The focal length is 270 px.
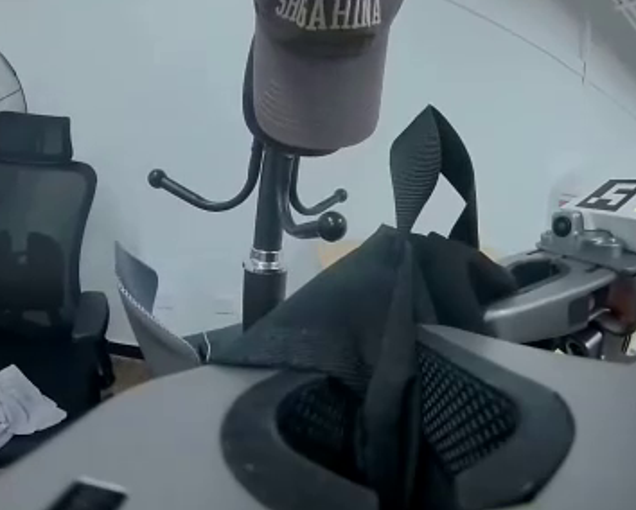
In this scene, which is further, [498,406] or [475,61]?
[475,61]

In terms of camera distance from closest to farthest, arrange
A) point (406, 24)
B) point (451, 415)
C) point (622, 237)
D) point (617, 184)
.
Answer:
point (451, 415), point (622, 237), point (617, 184), point (406, 24)

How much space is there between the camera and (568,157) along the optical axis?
137.6 centimetres

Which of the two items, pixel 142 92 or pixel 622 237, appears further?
pixel 142 92

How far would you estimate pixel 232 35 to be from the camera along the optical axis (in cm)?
96.1

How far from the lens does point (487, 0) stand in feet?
3.057

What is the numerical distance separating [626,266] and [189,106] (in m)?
1.391

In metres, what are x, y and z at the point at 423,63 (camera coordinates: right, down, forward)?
(0.507, -0.969, 1.076)

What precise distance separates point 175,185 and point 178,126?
102.7 centimetres

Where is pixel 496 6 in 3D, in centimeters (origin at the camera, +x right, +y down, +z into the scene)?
(102.9, -148.0, 94.5)

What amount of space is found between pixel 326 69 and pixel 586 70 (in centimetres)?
260.0

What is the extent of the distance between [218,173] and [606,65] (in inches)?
123.50

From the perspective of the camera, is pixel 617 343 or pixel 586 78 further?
pixel 586 78

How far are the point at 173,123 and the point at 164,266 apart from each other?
0.658 m

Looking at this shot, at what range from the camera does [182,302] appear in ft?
4.500

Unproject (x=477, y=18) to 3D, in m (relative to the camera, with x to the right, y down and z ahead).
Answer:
(0.865, -1.335, 0.981)

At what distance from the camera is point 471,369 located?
0.074 m

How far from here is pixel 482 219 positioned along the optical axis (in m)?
1.450

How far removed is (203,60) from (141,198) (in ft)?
2.217

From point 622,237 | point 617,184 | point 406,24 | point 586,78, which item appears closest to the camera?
point 622,237

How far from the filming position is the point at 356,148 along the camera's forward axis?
120.6 cm

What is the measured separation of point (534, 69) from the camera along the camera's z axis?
43.87 inches

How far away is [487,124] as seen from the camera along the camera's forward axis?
1.233 m
